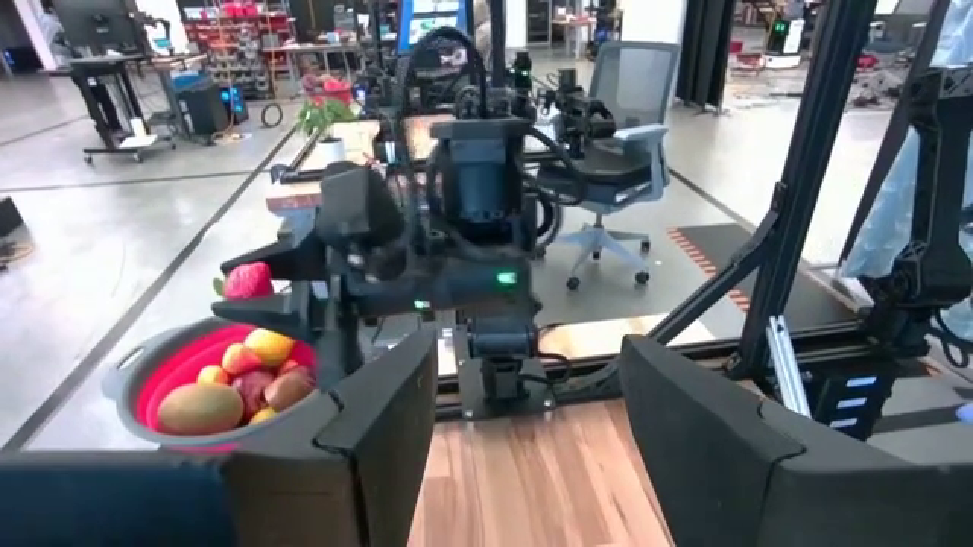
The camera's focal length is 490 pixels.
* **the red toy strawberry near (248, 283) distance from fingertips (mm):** 287
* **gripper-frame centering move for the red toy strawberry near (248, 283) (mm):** 176 to the left and 63 down
